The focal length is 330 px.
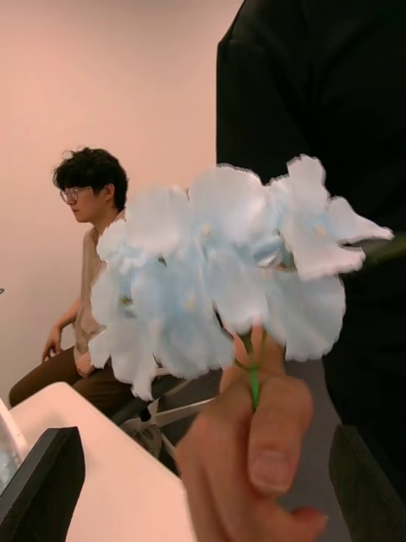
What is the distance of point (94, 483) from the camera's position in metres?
0.622

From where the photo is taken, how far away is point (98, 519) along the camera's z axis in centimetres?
55.4

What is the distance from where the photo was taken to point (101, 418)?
2.577ft

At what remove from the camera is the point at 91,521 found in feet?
1.819

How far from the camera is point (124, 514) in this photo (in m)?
0.550

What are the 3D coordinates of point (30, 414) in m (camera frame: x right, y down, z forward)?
(-0.447, 0.378, 0.874)

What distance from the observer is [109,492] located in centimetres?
59.6

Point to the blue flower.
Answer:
[222, 276]

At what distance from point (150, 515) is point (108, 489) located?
0.108 meters

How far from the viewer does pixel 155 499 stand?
22.05 inches

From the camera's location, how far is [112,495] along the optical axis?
0.588m

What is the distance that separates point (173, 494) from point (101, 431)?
260mm

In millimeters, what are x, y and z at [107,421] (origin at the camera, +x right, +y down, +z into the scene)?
(-213, 349, 774)
